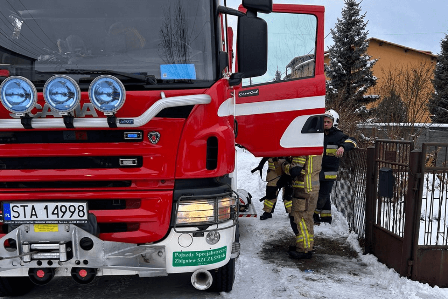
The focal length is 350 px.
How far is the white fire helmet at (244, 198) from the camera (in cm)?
534.8
